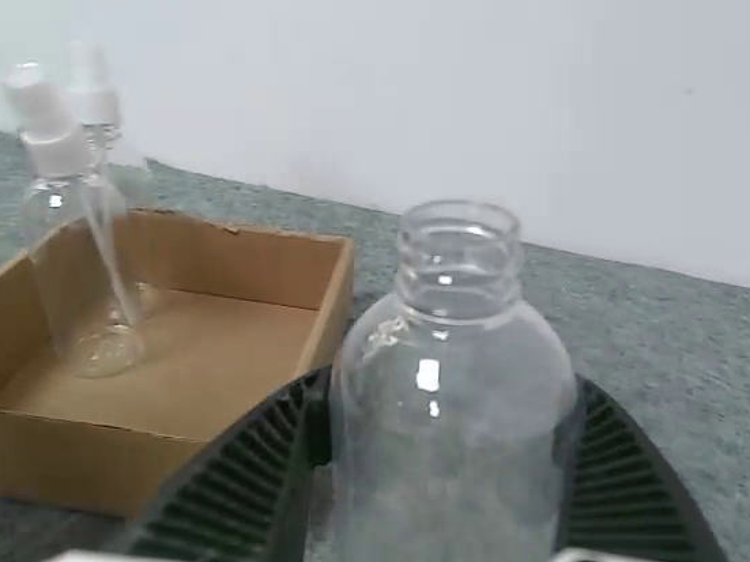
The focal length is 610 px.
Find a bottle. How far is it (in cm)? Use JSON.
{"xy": [456, 422], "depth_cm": 10.3}
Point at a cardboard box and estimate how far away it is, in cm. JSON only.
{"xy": [251, 315], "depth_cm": 35.9}
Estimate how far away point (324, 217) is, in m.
0.47
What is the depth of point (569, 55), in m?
0.40
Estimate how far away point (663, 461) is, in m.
0.10
